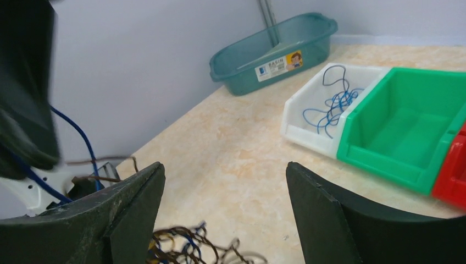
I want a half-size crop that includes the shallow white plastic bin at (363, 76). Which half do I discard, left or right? left
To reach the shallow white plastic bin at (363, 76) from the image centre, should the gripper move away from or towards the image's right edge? towards
